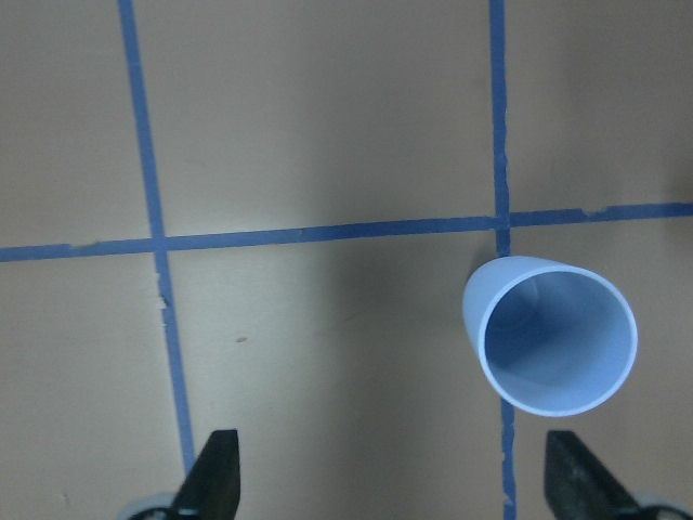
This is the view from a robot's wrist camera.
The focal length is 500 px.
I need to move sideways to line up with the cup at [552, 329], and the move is 0.120 m to the right.
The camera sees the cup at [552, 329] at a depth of 0.329 m.
